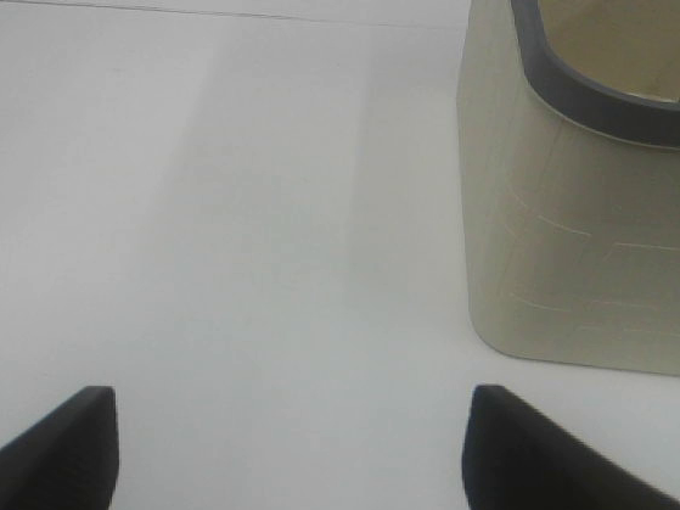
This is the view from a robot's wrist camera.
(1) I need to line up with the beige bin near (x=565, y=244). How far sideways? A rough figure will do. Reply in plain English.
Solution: Taken left-right from the claw, the beige bin near (x=565, y=244) is located 0.14m to the right.
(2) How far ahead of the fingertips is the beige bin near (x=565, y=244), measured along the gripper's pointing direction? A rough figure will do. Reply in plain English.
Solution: The along-axis distance from the fingertips to the beige bin near (x=565, y=244) works out to 0.18m.
